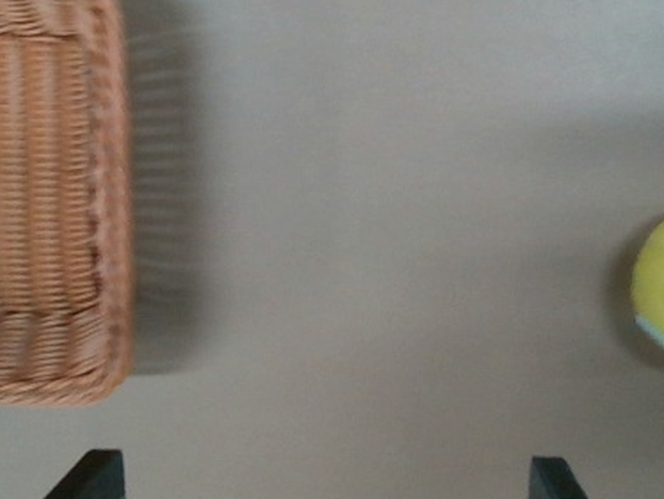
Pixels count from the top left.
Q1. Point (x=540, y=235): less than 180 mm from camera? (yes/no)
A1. no

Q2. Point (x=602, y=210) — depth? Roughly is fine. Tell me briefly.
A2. Measured from the camera, point (x=602, y=210) is 423 mm away.

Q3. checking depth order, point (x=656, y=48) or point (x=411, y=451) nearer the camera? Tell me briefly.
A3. Between point (x=656, y=48) and point (x=411, y=451), the one that comes first in depth is point (x=656, y=48).

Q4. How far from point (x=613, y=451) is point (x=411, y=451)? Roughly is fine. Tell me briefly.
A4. The real-world distance between point (x=411, y=451) and point (x=613, y=451) is approximately 138 mm.

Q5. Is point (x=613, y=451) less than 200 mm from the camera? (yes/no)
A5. no

